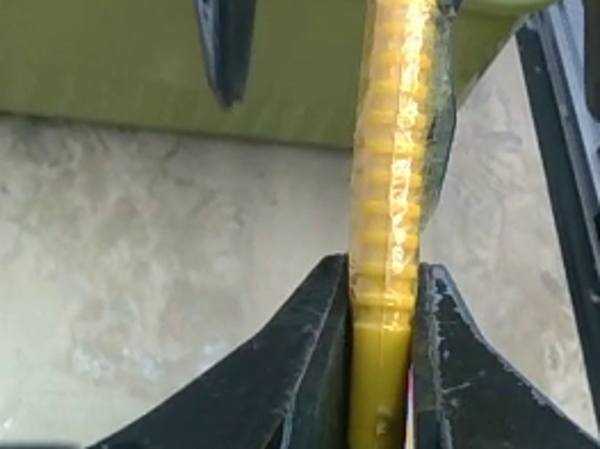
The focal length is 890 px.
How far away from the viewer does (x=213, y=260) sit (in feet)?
1.678

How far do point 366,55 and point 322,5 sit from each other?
0.342 metres

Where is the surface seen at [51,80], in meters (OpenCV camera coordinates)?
(-0.129, -0.077, 0.486)

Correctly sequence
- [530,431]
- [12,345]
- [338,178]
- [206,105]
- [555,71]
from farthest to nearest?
[555,71] > [338,178] > [206,105] > [12,345] > [530,431]

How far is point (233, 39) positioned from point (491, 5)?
0.314 metres

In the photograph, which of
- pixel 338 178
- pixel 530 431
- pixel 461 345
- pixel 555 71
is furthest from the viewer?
pixel 555 71

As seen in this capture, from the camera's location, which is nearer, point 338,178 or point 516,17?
point 516,17

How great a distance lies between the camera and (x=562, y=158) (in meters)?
0.658

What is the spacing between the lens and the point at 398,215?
0.385ft

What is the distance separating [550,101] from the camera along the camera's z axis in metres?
0.697

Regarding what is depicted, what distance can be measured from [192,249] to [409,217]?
0.401m

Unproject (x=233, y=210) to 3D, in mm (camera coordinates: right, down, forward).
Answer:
(-37, -9, 537)

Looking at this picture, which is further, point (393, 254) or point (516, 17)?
point (516, 17)

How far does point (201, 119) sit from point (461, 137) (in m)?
0.205

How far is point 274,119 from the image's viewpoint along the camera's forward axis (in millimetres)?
537

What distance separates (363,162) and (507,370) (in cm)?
3.7

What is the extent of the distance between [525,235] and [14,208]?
318mm

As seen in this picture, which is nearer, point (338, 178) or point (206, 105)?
point (206, 105)

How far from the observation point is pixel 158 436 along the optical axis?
81 millimetres

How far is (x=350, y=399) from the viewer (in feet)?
0.390

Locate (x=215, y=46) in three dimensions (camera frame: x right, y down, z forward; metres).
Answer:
(-0.016, -0.034, 0.169)

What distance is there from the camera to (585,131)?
26.71 inches

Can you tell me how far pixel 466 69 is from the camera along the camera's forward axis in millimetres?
512
